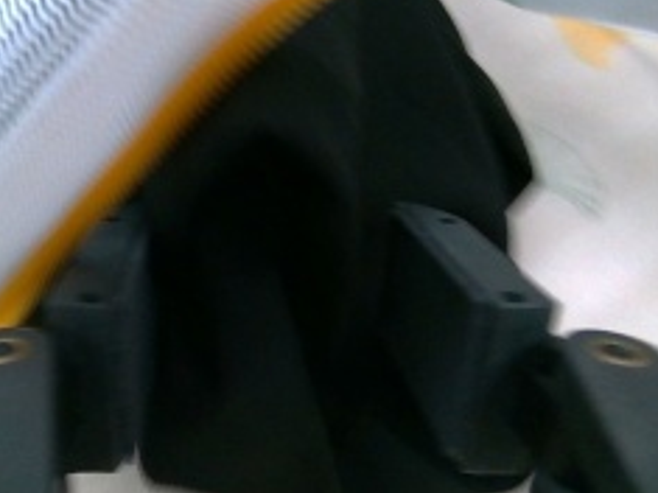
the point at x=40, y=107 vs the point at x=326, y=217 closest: the point at x=40, y=107
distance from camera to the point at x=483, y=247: 9.4 cm
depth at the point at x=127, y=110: 8.2 cm
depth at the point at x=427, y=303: 9.2 cm
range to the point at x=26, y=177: 7.7 cm
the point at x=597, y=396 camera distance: 6.7 cm
